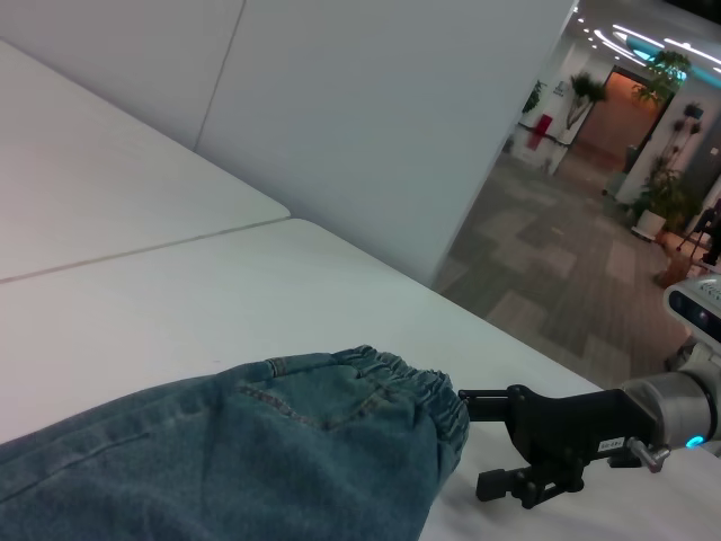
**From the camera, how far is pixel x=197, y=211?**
~761 millimetres.

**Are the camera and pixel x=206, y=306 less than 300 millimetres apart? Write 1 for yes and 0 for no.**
0

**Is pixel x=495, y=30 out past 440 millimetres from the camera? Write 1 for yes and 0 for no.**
1

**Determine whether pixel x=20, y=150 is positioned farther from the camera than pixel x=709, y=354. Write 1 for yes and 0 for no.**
1

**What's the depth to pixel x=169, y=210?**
~732 millimetres.

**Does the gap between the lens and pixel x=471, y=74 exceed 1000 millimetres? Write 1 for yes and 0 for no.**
0

